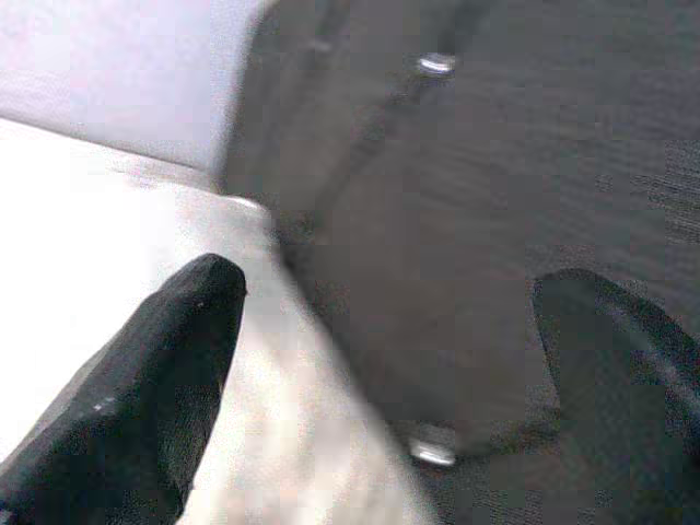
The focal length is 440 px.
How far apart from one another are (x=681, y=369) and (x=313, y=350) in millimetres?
217

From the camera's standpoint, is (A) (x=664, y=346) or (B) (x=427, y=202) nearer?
(A) (x=664, y=346)

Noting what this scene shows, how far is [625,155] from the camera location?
6.28 inches

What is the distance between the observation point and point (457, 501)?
0.194 m

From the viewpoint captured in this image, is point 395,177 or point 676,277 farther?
point 395,177

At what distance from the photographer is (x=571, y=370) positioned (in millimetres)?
87

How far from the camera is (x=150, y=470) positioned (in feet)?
0.201

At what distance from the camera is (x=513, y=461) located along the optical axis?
0.568 ft

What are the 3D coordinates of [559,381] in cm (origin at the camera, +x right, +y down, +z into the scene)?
(4.3, 2.6, 9.2)

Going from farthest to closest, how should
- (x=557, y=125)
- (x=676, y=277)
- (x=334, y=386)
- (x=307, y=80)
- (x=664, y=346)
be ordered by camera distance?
(x=307, y=80)
(x=334, y=386)
(x=557, y=125)
(x=676, y=277)
(x=664, y=346)

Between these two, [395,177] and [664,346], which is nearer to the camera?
[664,346]

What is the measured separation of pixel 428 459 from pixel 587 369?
0.511 ft

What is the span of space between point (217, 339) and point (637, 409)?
70 millimetres

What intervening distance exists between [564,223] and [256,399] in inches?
5.92

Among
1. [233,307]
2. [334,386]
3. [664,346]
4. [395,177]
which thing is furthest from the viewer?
[395,177]

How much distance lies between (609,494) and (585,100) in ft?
0.502

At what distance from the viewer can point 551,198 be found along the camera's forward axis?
183 millimetres

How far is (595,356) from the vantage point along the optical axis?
78 mm

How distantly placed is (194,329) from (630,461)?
0.072m

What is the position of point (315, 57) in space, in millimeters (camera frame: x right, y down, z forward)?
(-38, -220, 493)

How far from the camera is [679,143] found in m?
0.145

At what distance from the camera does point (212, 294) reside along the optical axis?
8.0 cm

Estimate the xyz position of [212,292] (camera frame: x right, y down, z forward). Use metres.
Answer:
(-0.025, 0.007, 0.080)
